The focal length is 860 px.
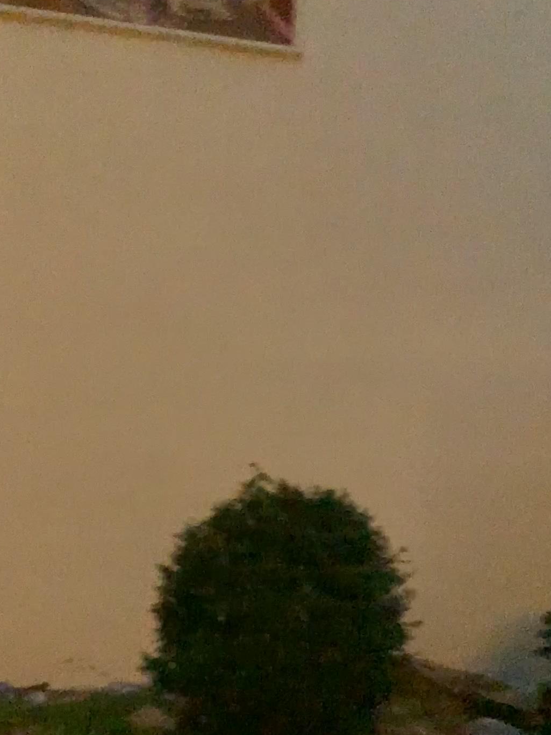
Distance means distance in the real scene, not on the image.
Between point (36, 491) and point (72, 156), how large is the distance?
1.85 metres

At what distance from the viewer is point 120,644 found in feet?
15.0

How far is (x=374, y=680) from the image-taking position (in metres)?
2.90

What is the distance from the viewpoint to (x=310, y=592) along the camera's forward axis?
9.24 ft

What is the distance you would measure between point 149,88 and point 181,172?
1.67ft

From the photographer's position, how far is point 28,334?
15.3ft

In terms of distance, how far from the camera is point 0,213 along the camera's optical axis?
4.68 metres

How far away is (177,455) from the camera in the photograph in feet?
15.7

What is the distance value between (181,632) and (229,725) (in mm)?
362

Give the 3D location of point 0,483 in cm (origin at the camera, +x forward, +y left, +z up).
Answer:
(453, 146, -62)

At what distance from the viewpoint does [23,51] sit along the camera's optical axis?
4.81 metres

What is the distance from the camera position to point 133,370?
15.7 feet

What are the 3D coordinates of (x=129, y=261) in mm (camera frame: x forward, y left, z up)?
(4840, 818, 589)

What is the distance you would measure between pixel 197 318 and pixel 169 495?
101 centimetres

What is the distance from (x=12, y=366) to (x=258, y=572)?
232cm

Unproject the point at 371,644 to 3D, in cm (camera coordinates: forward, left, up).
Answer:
(289, -32, -94)

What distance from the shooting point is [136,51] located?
16.3 feet
